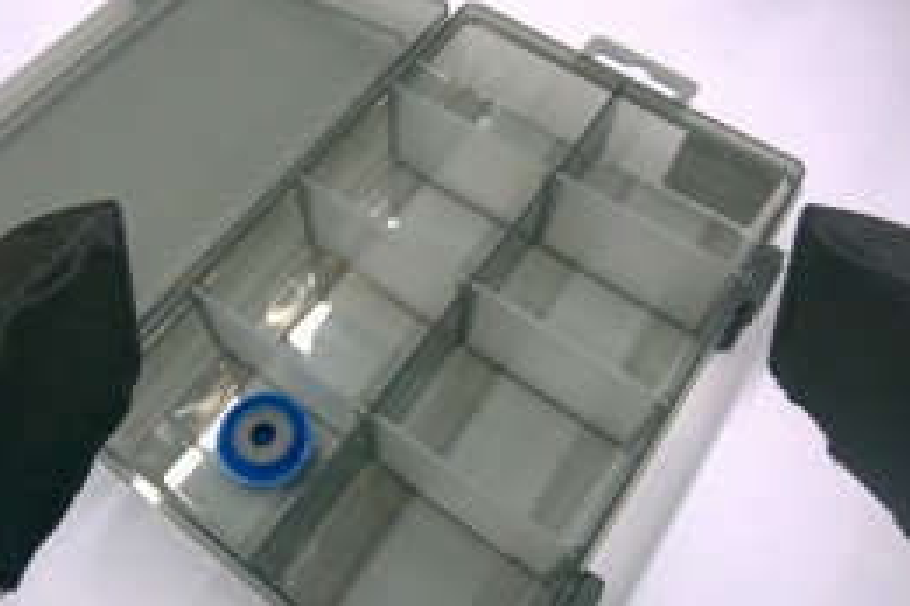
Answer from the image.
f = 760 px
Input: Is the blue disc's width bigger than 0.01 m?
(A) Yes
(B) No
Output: (A) Yes
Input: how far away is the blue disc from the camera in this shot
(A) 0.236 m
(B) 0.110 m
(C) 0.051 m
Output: (A) 0.236 m
